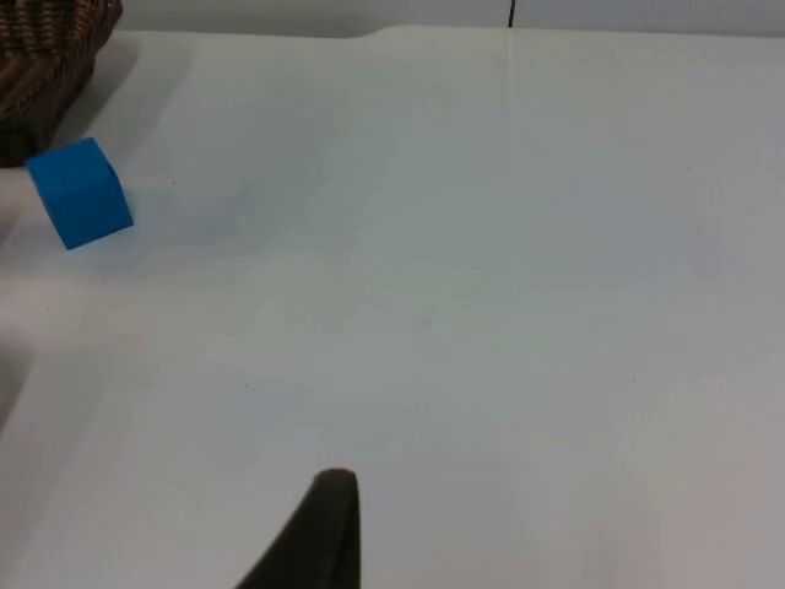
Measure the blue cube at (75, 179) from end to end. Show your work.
Actual size ≈ 6.7 cm
Opposite edges: (62, 147), (99, 238)
Size in the image = √((99 − 62)² + (238 − 147)²) = 98 px
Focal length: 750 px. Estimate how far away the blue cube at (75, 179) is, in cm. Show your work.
Depth = focal length × actual size ÷ size in the image = 750 × 6.7 ÷ 98 = 51.3 cm
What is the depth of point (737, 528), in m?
0.400
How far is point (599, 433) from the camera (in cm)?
43.7
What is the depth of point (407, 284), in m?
0.515
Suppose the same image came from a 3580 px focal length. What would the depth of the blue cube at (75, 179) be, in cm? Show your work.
Depth = focal length × actual size ÷ size in the image = 3580 × 6.7 ÷ 98 = 244.8 cm
